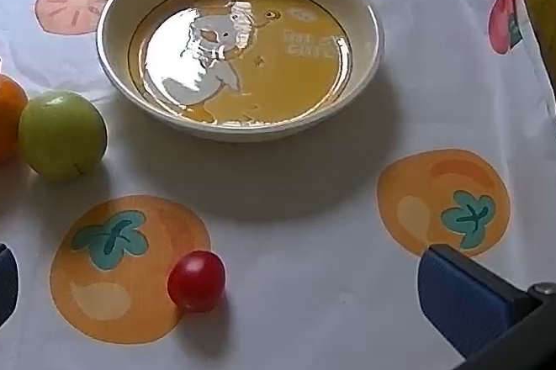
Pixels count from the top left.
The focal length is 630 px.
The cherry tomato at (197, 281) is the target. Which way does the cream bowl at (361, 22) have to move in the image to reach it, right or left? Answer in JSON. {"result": "left"}
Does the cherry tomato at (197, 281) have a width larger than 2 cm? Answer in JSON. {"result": true}
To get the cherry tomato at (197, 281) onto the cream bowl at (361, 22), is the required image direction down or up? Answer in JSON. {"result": "up"}
